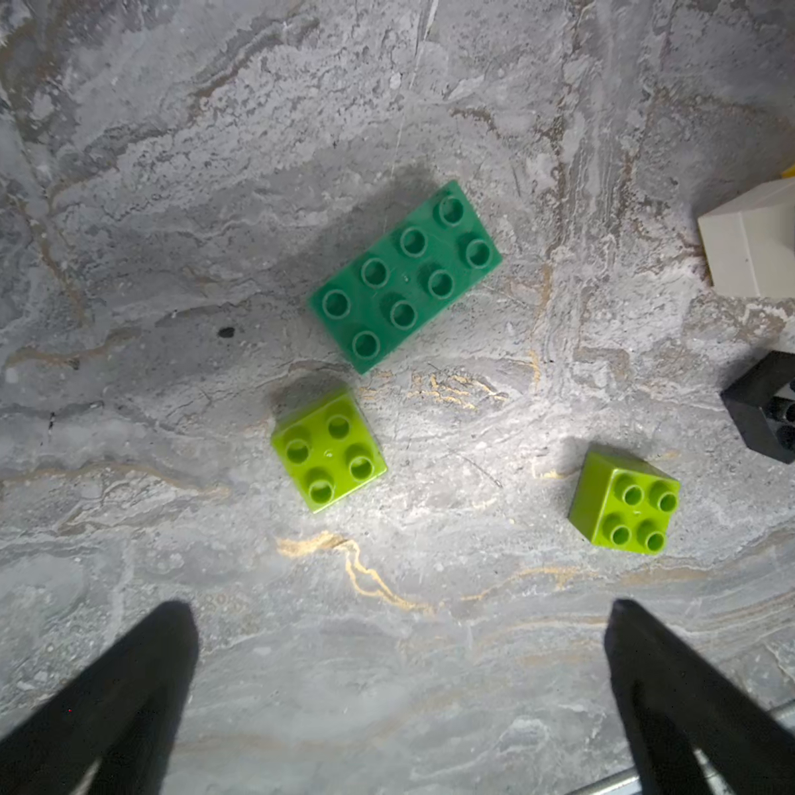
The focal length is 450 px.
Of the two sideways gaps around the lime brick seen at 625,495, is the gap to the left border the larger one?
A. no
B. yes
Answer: B
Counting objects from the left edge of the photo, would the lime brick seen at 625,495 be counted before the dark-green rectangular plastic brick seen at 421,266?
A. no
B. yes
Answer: A
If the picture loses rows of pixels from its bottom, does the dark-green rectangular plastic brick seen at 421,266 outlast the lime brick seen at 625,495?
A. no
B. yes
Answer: B
